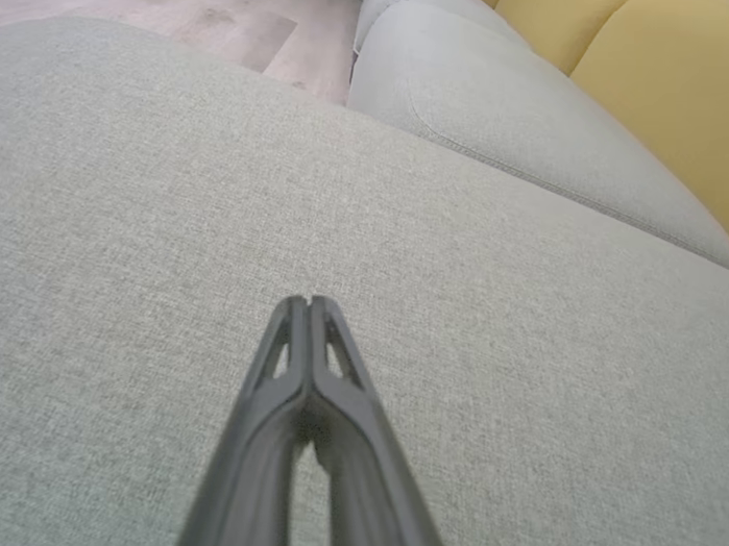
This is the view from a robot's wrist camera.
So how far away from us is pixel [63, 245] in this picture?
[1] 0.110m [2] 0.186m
[2] 0.186m
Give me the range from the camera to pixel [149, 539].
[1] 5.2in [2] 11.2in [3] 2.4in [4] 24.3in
[1] 5.2in
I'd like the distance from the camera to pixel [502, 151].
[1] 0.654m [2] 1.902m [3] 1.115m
[1] 0.654m
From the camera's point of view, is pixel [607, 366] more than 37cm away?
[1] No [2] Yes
[1] No
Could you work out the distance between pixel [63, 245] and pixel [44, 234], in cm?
0.9cm
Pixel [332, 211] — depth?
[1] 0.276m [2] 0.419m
[1] 0.276m
